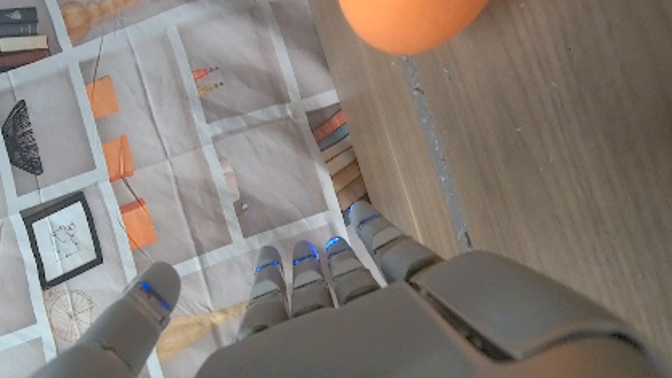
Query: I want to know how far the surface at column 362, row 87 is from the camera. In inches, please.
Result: Close to 16.7 inches.
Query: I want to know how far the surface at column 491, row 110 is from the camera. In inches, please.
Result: Close to 8.4 inches.
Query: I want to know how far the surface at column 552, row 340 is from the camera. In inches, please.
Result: Close to 2.3 inches.
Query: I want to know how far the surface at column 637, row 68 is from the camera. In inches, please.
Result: Close to 5.3 inches.
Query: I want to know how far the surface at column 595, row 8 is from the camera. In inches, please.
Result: Close to 5.6 inches.
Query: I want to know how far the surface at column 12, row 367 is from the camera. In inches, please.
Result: Close to 16.9 inches.
